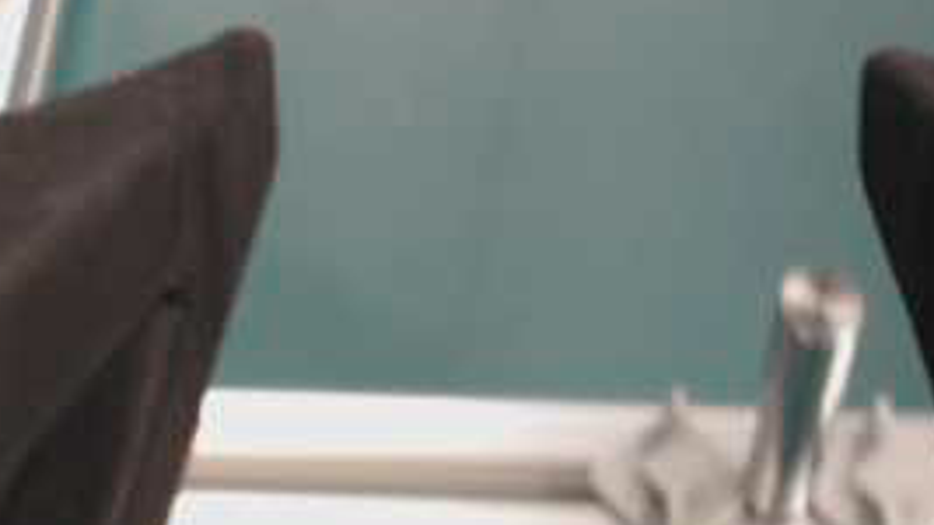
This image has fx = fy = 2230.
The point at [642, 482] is 3.0 cm above the table.
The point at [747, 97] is 0.0 cm above the table.
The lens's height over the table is 34.2 cm.
